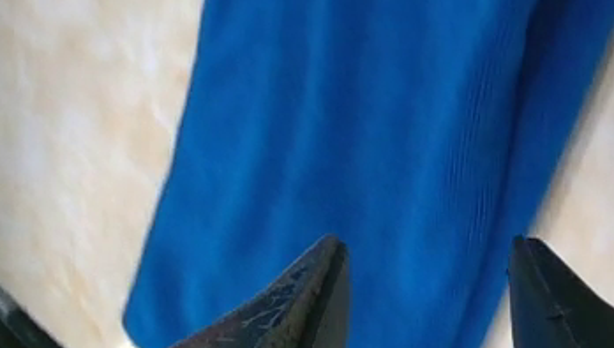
In camera coordinates, the surface at (34,239) has a depth of 45 cm.
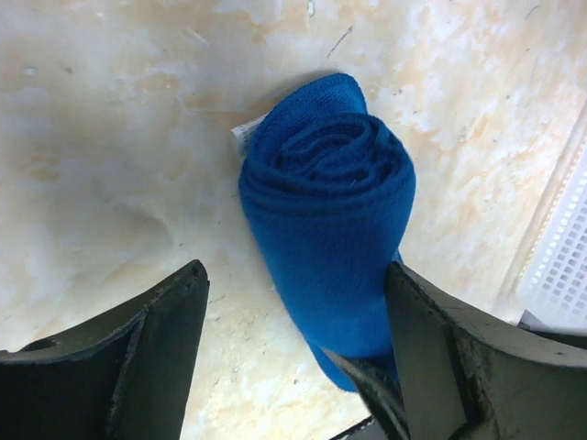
In camera coordinates, the surface at (26,181) has a depth of 12 cm.
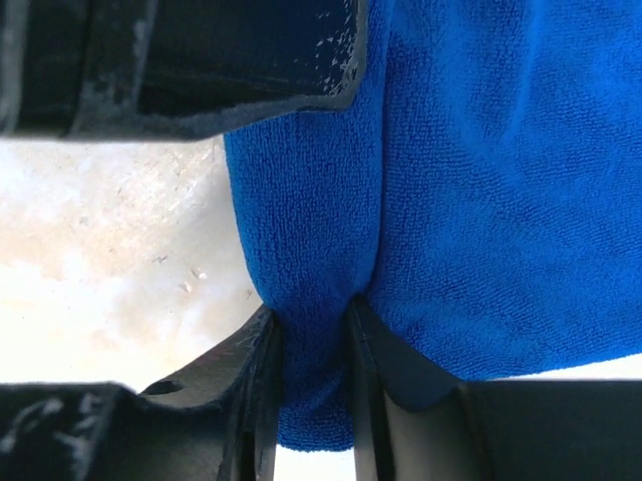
In camera coordinates, the surface at (535,323) has a depth of 14 cm.
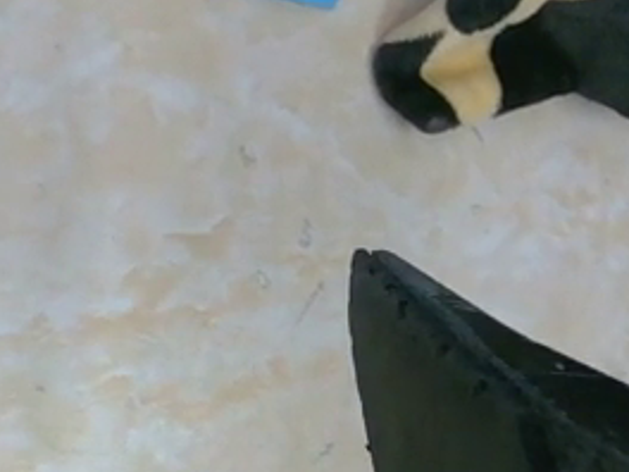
In camera coordinates, the surface at (22,244) has a depth of 35 cm.
